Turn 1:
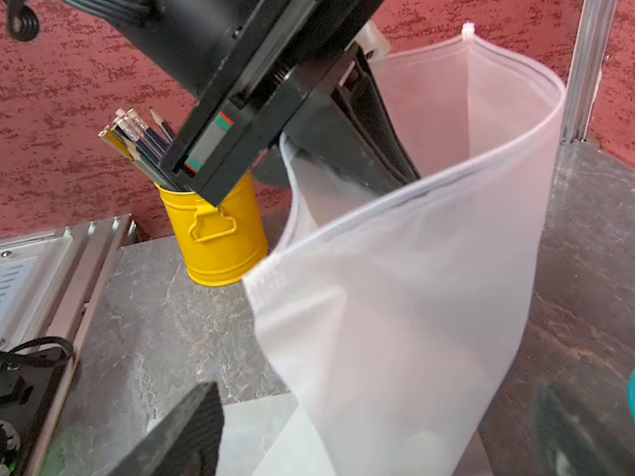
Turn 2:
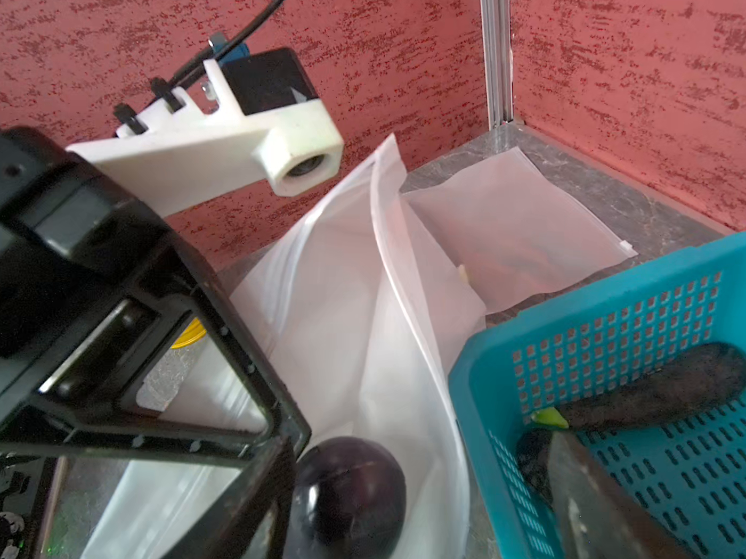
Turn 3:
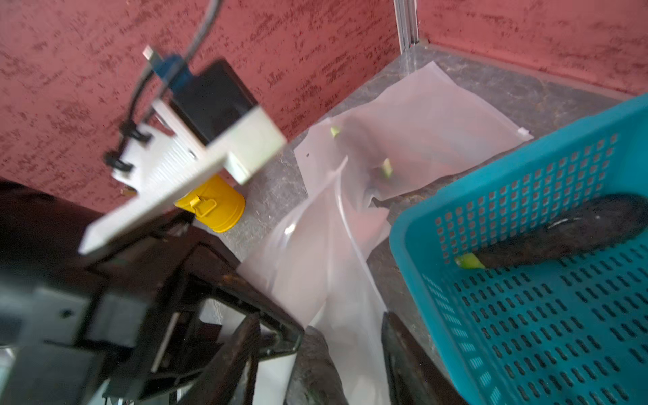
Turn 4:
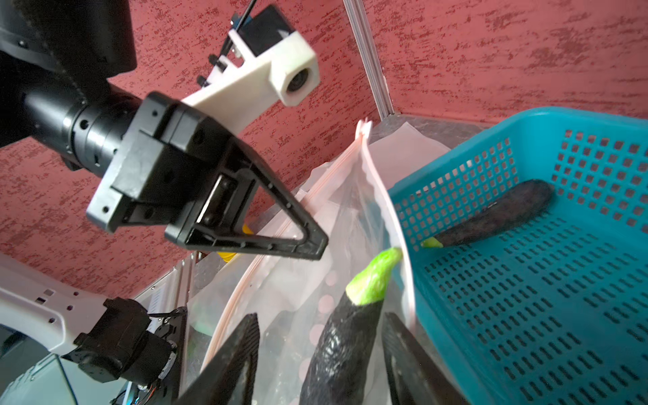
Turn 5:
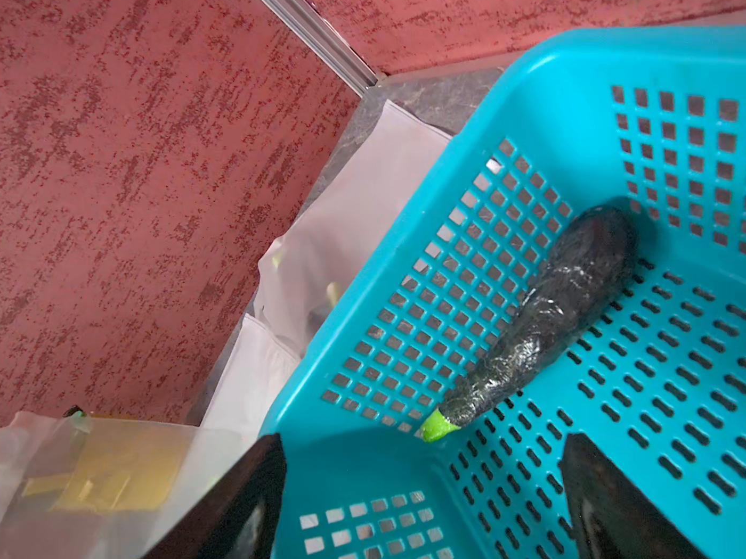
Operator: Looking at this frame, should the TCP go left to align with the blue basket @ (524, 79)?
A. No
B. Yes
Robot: A
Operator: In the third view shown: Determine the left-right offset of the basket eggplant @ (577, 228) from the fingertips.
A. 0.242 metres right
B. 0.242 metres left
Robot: A
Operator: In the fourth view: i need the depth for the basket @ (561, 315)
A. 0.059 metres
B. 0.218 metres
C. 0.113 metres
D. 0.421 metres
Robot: B
